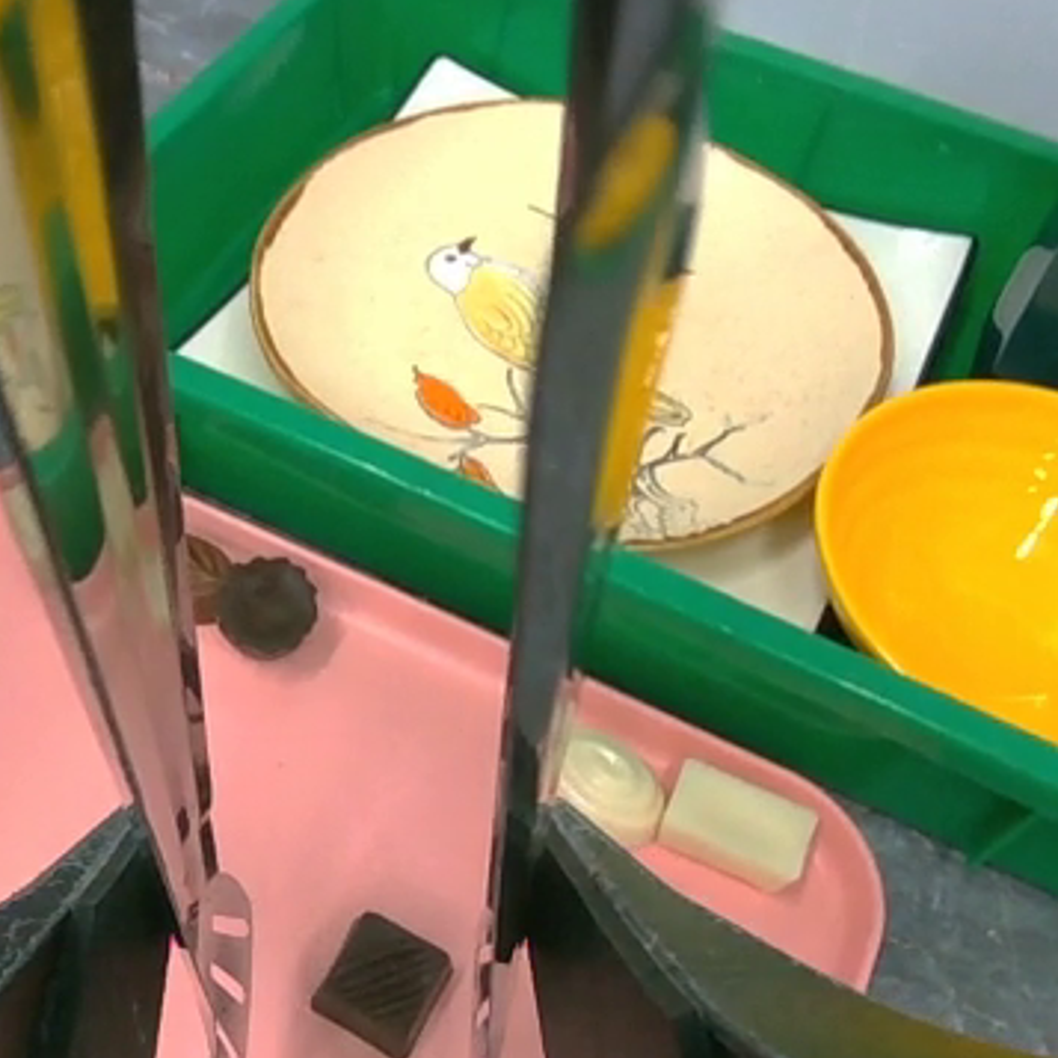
1. Please work out how wide the dark chocolate near column 380, row 991 is. A rough figure will do.
25 millimeters.
2. how far away is the dark chocolate near column 380, row 991 from the camera in this shot
A rough figure will do.
270 millimeters.
3. What distance is the orange-yellow bowl from the camera at? A rough figure will do.
325 millimeters.
